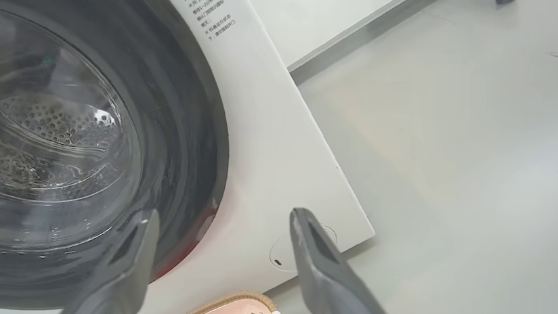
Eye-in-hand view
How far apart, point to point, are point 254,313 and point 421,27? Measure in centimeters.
It comes to 90.9 centimeters.
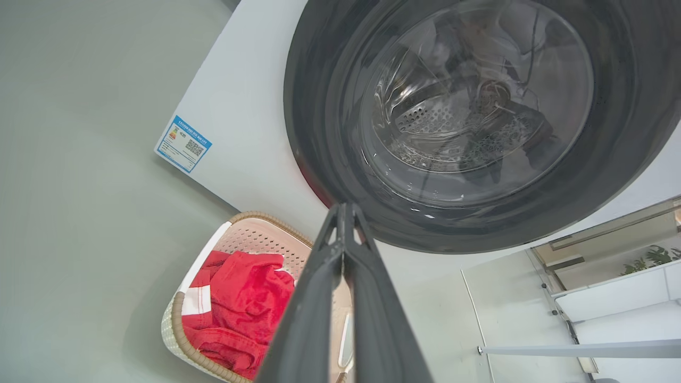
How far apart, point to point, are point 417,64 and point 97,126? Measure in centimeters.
It comes to 54.5 centimeters.
